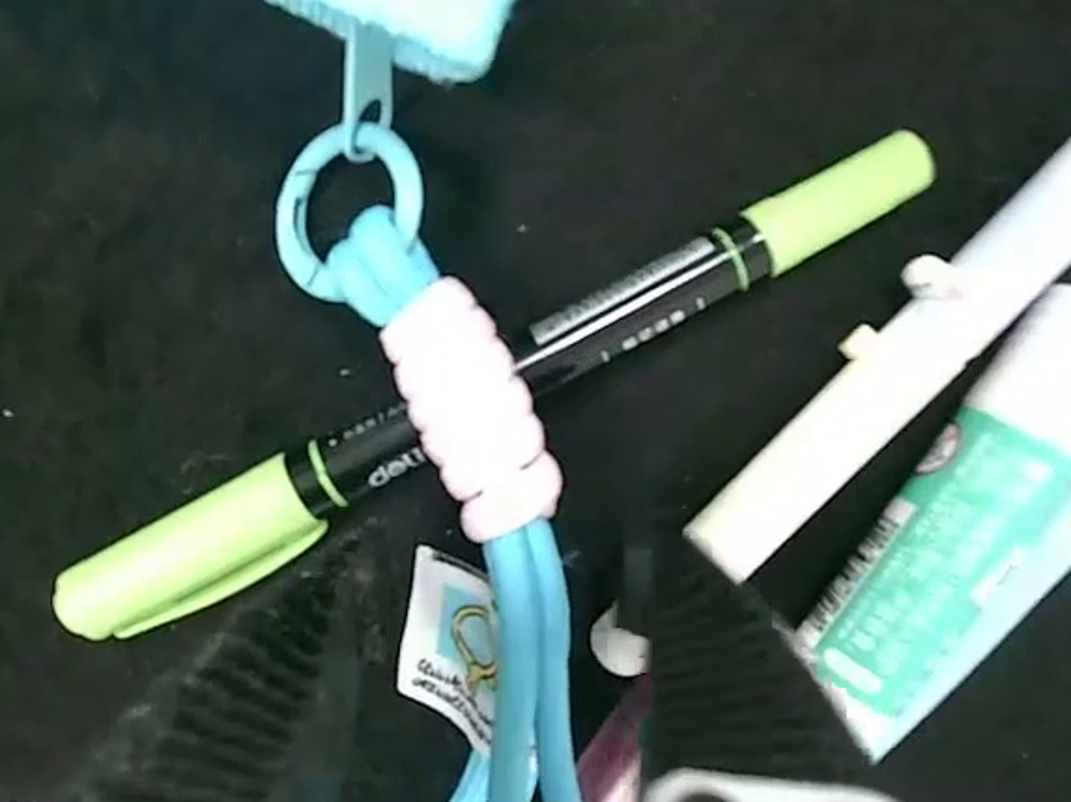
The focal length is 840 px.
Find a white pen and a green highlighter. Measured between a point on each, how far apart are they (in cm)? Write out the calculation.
White pen: pixel (847, 421), depth ~ 12.6 cm
Green highlighter: pixel (193, 552), depth ~ 12.4 cm
Offset in the image plane ~ 9.9 cm
Depth offset = 12.6 - 12.4 = 0.2 cm
Straight-line distance = sqrt(offset in the image plane**2 + depth offset**2) = sqrt(9.9**2 + 0.2**2) = 9.9 cm
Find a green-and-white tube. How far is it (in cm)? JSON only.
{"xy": [959, 561], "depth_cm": 13.0}
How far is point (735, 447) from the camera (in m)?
0.14
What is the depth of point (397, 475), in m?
0.13
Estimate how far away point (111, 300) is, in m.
0.12
